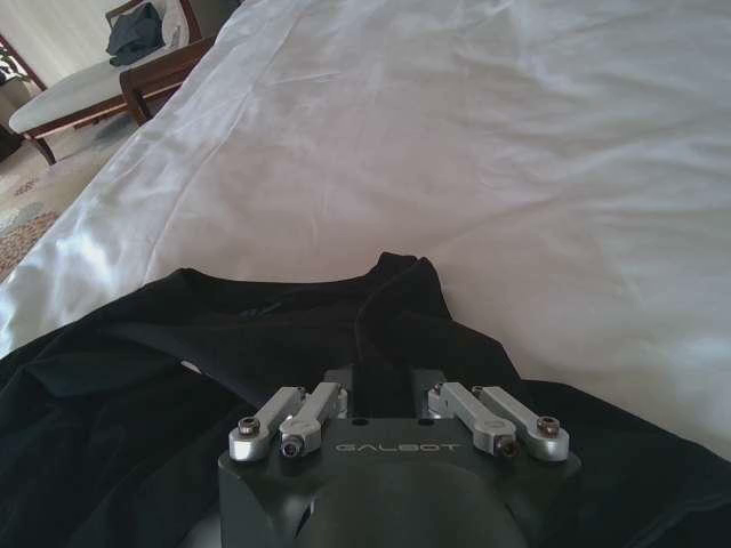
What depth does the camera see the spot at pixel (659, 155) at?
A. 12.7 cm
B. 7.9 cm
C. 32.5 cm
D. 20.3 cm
C.
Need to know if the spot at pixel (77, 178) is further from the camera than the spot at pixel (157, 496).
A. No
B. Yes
B.
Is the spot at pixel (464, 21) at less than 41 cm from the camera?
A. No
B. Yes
A.
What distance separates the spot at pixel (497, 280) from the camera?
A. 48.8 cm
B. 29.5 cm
B.
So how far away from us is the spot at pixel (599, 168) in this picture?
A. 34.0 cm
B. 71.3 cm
A.
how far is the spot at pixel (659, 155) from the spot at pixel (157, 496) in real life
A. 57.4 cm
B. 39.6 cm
B.
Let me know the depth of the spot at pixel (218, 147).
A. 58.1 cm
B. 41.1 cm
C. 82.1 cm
A.
